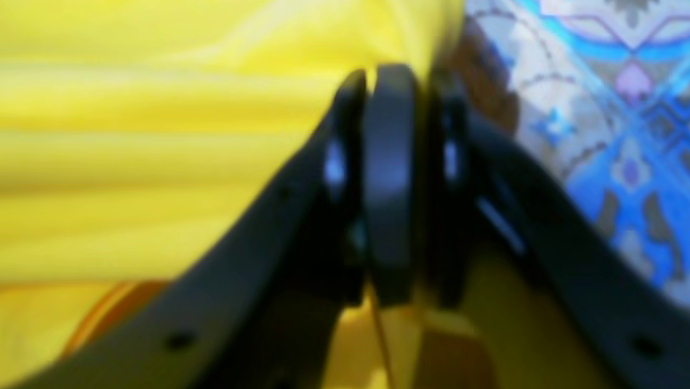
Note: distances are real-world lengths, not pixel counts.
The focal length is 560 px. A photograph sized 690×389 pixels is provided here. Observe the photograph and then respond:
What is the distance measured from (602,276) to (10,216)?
0.525 feet

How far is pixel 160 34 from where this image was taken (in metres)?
0.172

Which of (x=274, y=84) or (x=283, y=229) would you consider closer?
(x=283, y=229)

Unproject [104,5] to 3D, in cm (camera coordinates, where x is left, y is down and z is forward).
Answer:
(7.5, -6.0, 17.9)

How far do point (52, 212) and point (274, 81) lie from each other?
7.2cm

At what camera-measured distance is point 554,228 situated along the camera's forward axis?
0.239 feet

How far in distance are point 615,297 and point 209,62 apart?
0.135 metres

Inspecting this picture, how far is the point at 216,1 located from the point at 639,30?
13.3cm

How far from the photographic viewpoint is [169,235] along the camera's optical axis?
16.1 centimetres

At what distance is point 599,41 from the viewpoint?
0.538 ft

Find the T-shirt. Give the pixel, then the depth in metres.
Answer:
[66,42], 0.176 metres

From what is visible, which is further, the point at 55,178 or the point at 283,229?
the point at 55,178

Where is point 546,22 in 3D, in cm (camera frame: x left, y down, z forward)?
(-6.4, -5.5, 16.7)

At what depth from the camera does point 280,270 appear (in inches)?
2.82

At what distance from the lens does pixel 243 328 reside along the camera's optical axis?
6.3 cm

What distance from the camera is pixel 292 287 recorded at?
0.245ft

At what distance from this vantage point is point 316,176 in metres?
0.087
